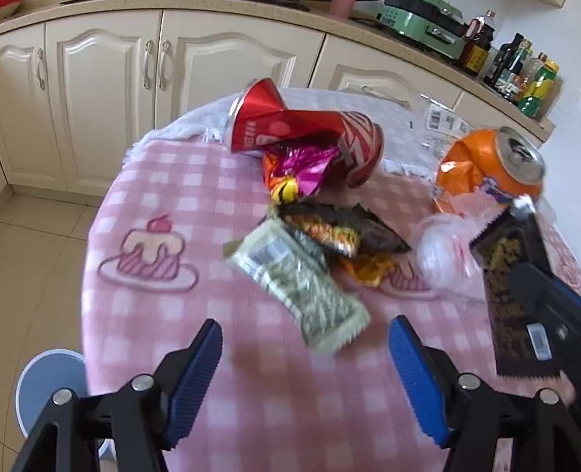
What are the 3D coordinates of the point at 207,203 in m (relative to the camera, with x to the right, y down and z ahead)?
(-0.053, -0.021, 0.186)

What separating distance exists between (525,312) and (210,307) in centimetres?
15.4

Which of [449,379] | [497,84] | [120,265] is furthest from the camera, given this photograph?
[497,84]

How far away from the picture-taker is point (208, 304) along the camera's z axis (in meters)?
0.139

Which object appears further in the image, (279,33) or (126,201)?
(279,33)

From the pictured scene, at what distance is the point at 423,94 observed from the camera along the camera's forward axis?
69.0cm

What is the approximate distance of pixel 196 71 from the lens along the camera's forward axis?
2.172ft

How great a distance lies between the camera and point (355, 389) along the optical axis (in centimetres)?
12.6

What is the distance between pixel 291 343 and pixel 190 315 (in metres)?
0.050

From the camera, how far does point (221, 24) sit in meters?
0.570

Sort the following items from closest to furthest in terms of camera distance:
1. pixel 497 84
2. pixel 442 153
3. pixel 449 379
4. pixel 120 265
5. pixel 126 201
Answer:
pixel 449 379
pixel 120 265
pixel 126 201
pixel 442 153
pixel 497 84

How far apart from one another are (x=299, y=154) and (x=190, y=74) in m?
0.678

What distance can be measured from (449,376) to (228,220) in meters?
0.145

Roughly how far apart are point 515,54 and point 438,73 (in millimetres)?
451

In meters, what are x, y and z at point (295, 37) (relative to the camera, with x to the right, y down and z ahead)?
(0.005, -0.475, 0.601)

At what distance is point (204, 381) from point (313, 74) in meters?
0.745

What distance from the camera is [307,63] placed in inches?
25.70

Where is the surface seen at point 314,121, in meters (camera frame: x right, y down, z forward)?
(0.014, -0.067, 0.166)

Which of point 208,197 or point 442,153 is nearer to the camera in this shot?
point 208,197

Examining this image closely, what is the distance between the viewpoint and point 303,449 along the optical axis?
0.333 ft

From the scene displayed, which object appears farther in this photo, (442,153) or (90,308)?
(442,153)

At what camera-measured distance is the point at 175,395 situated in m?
0.071

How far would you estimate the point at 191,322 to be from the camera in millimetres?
131
